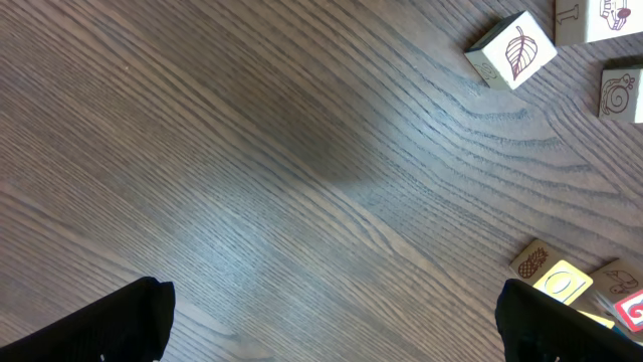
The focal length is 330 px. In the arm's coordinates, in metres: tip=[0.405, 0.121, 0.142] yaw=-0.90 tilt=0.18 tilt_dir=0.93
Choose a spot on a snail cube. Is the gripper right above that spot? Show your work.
Snail cube: pixel (621, 79)
Going straight down, the gripper lands at: (331, 173)
Gap right in the image ≈ 0.169 m
Gap up in the image ≈ 0.066 m
Image right, in the arm's axes = (cos(yaw), sin(yaw)) = (cos(-0.90), sin(-0.90)) = (0.622, -0.783)
Image up, in the arm's axes = (-sin(yaw), cos(yaw)) = (0.783, 0.622)
Move = gap right × image right + gap up × image up = 0.169 × (0.622, -0.783) + 0.066 × (0.783, 0.622) = (0.157, -0.091) m
New position = tip + move = (0.405, 0.121) + (0.157, -0.091) = (0.562, 0.030) m
Distance to move = √(0.157² + (-0.091)²) = 0.181 m
Lined up (within 0.02 m)? 0.181 ≥ 0.02, so no
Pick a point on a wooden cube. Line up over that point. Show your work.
Wooden cube: pixel (514, 49)
Going straight down, the gripper lands at: (331, 173)
Gap right in the image ≈ 0.099 m
Gap up in the image ≈ 0.081 m
Image right, in the arm's axes = (cos(yaw), sin(yaw)) = (cos(-0.90), sin(-0.90)) = (0.622, -0.783)
Image up, in the arm's axes = (-sin(yaw), cos(yaw)) = (0.783, 0.622)
Move = gap right × image right + gap up × image up = 0.099 × (0.622, -0.783) + 0.081 × (0.783, 0.622) = (0.125, -0.027) m
New position = tip + move = (0.405, 0.121) + (0.125, -0.027) = (0.530, 0.094) m
Distance to move = √(0.125² + (-0.027)²) = 0.128 m
Lined up before the move (within 0.02 m)? 0.128 ≥ 0.02, so no
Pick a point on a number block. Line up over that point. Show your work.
Number block: pixel (617, 290)
Going straight down, the gripper lands at: (331, 173)
Gap right in the image ≈ 0.201 m
Gap up in the image ≈ -0.072 m
Image right, in the arm's axes = (cos(yaw), sin(yaw)) = (cos(-0.90), sin(-0.90)) = (0.622, -0.783)
Image up, in the arm's axes = (-sin(yaw), cos(yaw)) = (0.783, 0.622)
Move = gap right × image right + gap up × image up = 0.201 × (0.622, -0.783) + (-0.072) × (0.783, 0.622) = (0.069, -0.202) m
New position = tip + move = (0.405, 0.121) + (0.069, -0.202) = (0.474, -0.081) m
Distance to move = √(0.069² + (-0.202)²) = 0.213 m
Lined up before the move (within 0.02 m)? 0.213 ≥ 0.02, so no
